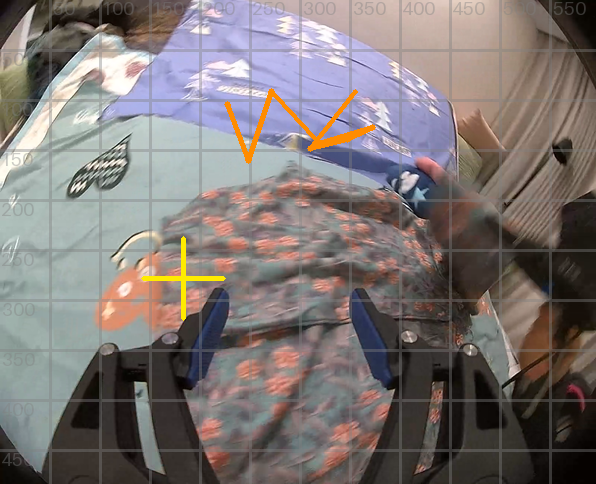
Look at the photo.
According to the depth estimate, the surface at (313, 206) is 12 inches from the camera.
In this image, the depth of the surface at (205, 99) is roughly 21 inches.
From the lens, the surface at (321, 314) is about 8 inches away.
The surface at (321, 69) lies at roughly 28 inches from the camera.
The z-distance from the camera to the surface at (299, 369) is 6 inches.
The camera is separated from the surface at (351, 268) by 9 inches.
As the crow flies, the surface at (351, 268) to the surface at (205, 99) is 23 inches.
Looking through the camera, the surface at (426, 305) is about 10 inches away.
